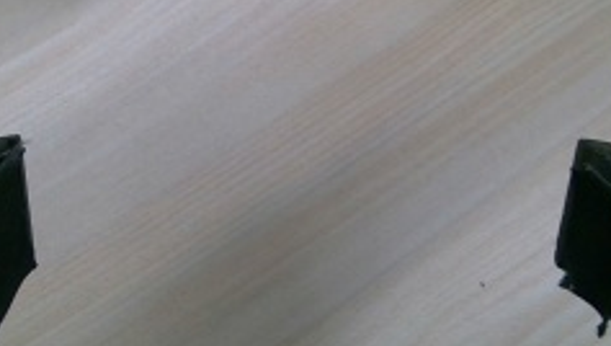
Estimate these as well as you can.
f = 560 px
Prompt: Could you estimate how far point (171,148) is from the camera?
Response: 0.176 m.

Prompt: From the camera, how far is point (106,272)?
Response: 0.167 m.

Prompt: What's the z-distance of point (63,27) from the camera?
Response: 0.179 m.

